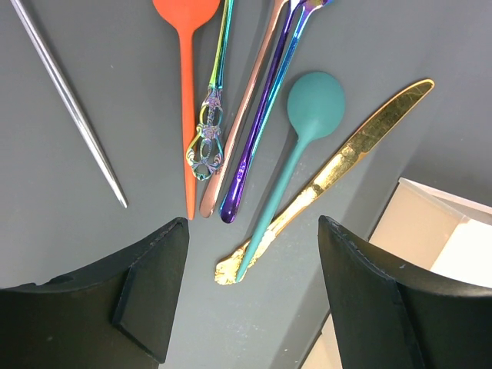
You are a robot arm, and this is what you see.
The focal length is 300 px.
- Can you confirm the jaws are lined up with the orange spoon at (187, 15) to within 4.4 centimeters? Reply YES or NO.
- NO.
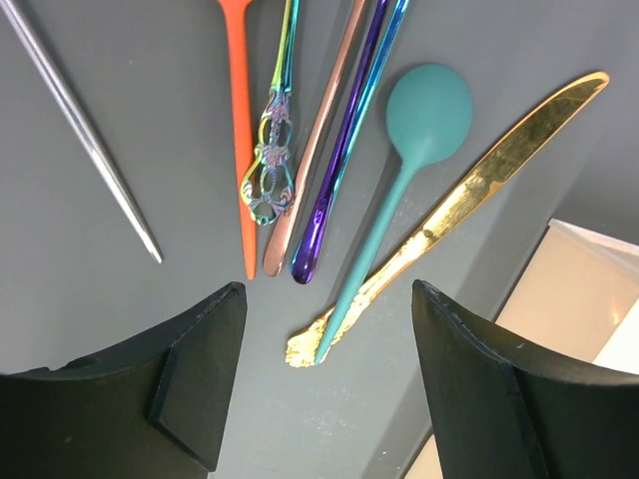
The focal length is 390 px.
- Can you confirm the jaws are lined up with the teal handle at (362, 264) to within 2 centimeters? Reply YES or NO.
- NO.
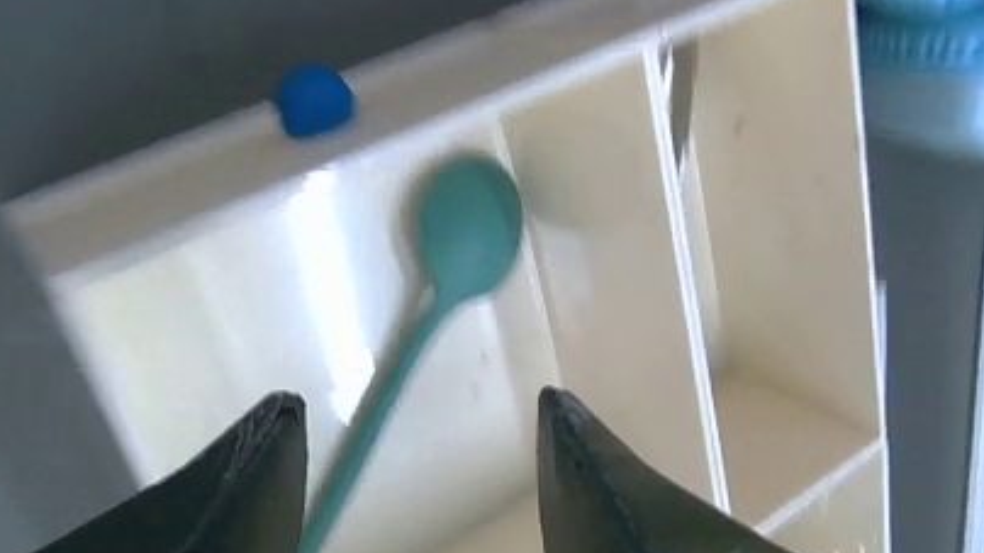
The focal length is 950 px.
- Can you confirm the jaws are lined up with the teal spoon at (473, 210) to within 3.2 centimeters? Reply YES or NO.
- NO.
